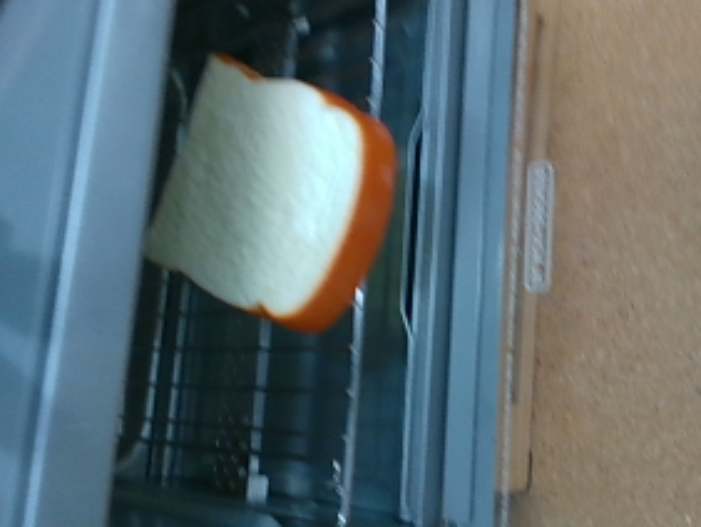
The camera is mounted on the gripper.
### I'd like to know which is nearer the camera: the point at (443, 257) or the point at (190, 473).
the point at (443, 257)

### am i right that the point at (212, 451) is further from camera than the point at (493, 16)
yes

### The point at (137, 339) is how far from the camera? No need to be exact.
about 0.49 m

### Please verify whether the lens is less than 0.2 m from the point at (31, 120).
no

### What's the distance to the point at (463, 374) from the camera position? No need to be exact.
about 0.34 m

